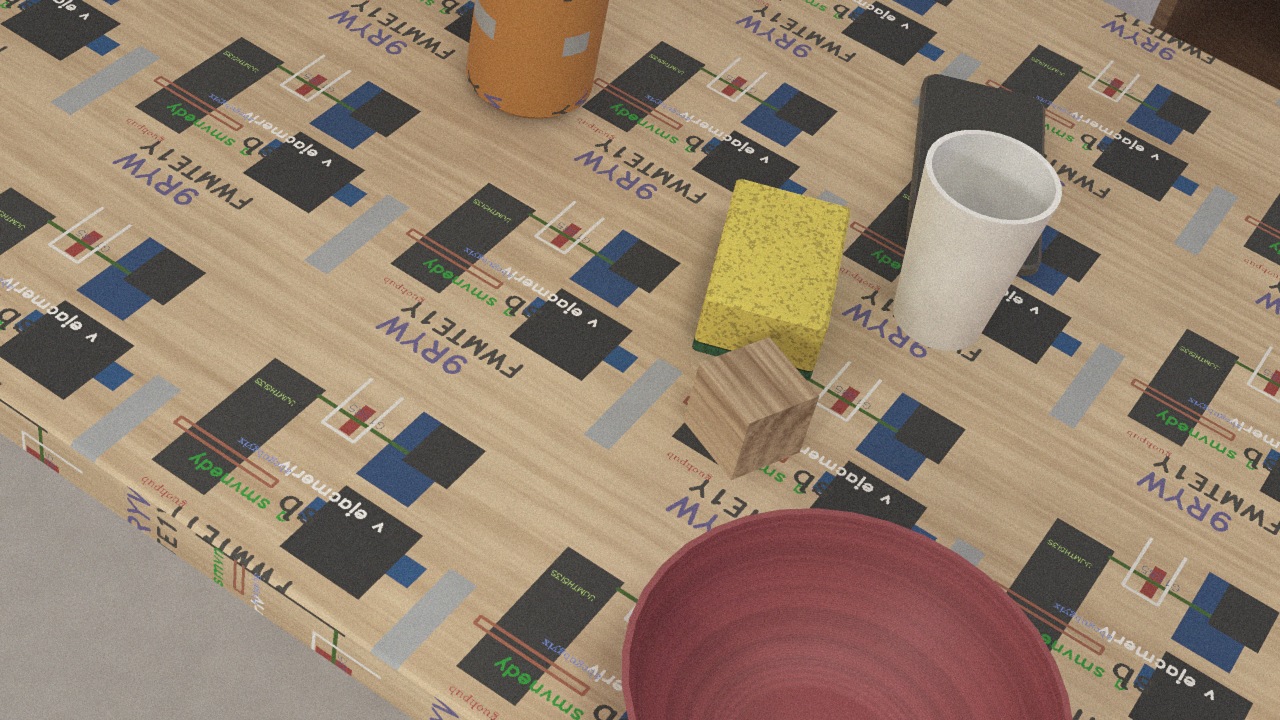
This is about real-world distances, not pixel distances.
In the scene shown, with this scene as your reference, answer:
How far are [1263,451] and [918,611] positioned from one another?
0.843 feet

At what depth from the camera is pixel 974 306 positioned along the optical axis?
3.258ft

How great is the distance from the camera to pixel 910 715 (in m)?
0.852

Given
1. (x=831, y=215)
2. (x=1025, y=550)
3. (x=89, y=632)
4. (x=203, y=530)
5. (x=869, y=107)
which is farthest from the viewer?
(x=89, y=632)

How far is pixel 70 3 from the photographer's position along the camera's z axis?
109.2cm

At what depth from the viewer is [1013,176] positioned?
99.6 centimetres

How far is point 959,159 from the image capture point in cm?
99.5

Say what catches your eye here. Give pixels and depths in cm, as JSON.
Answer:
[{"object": "sponge", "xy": [774, 274], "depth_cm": 98.1}]

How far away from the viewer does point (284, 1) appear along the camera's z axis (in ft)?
3.693

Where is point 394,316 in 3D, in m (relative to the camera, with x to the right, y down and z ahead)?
(-0.121, -0.022, 0.971)

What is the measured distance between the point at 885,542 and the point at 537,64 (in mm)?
351

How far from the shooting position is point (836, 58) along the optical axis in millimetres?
1178

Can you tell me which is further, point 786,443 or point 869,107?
point 869,107

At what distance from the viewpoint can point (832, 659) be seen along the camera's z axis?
0.864 metres

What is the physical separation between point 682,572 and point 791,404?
12.6 centimetres

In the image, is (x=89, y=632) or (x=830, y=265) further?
(x=89, y=632)

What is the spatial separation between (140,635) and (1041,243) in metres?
1.116

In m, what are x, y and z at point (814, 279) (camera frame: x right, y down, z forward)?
(0.087, -0.040, 0.983)
